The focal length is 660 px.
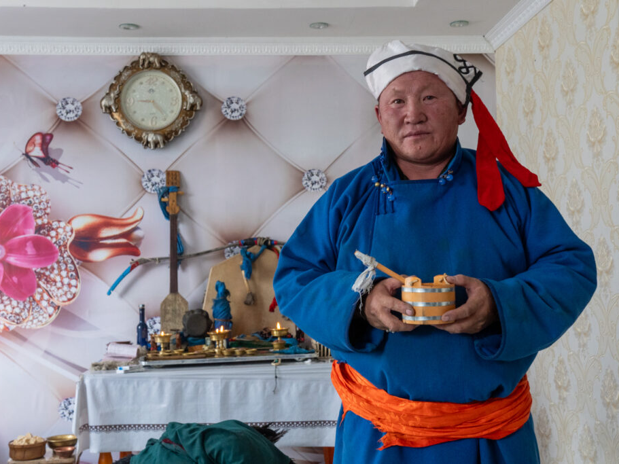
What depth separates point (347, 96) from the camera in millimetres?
3687

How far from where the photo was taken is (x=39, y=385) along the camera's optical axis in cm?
353

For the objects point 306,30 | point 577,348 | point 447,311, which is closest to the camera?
point 447,311

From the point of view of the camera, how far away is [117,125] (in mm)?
3523

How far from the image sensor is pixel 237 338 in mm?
3268

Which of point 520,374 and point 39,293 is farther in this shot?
point 39,293

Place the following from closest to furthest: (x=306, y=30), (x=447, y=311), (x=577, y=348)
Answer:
(x=447, y=311)
(x=577, y=348)
(x=306, y=30)

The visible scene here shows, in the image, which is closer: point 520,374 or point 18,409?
point 520,374

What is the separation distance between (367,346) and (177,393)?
5.79ft

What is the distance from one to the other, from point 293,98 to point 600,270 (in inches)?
74.8

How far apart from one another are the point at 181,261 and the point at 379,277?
8.09 ft

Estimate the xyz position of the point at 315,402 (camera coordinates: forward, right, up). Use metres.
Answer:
(2.86, 0.03, -0.74)

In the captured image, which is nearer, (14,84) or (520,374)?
(520,374)

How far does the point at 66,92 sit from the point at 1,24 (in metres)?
0.45

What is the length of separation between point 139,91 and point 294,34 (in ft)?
2.94

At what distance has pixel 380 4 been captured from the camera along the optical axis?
310 centimetres

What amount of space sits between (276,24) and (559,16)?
1.36 m

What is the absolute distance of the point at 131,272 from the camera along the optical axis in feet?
11.8

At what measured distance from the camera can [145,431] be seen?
2.80m

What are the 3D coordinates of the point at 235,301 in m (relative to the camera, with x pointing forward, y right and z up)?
(3.50, -0.40, -0.37)

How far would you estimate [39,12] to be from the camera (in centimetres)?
311

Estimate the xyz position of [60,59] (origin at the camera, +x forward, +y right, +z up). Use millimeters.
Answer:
(3564, -1358, 940)

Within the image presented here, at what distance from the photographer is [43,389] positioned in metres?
3.53
